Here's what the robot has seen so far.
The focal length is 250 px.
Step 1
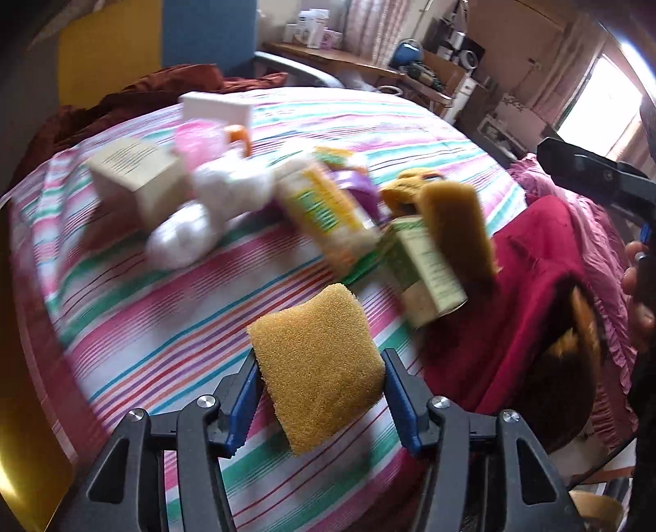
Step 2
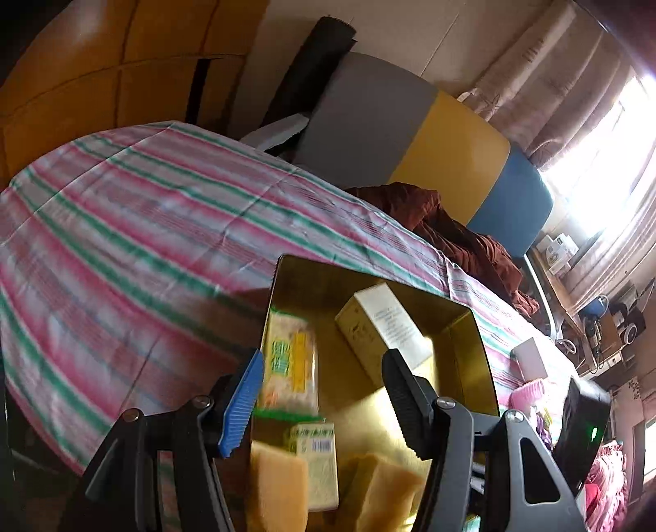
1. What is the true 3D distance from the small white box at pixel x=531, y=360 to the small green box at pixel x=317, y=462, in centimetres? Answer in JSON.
{"answer_cm": 47.9}
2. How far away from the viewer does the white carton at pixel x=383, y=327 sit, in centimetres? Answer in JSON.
{"answer_cm": 23.8}
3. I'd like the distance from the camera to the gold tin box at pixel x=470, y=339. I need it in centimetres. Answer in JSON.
{"answer_cm": 30.1}
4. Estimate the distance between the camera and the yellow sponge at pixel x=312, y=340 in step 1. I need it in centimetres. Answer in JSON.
{"answer_cm": 11.0}
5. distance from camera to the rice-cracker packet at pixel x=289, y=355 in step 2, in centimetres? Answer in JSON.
{"answer_cm": 21.9}
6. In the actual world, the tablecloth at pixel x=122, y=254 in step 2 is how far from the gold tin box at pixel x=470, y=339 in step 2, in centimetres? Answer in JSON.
{"answer_cm": 46.3}
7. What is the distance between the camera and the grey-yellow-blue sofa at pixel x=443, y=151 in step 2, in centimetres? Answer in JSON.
{"answer_cm": 77.6}
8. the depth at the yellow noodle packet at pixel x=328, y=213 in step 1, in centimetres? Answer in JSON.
{"answer_cm": 18.7}
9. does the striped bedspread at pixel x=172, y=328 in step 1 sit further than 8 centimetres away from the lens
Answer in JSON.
{"answer": true}
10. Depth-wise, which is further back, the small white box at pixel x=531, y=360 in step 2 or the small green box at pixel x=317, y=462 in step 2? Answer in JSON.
{"answer": "small white box"}
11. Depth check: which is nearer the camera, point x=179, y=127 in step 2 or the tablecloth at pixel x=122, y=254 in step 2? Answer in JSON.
{"answer": "tablecloth at pixel x=122, y=254 in step 2"}
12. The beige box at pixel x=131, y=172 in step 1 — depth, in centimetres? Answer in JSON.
{"answer_cm": 13.6}
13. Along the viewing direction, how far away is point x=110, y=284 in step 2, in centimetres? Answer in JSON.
{"answer_cm": 20.4}
